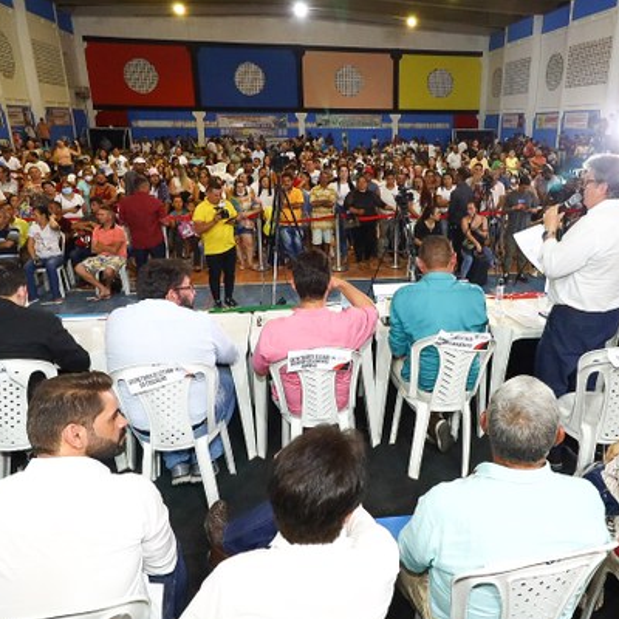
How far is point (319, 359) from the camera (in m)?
2.695
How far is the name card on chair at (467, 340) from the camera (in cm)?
289.1
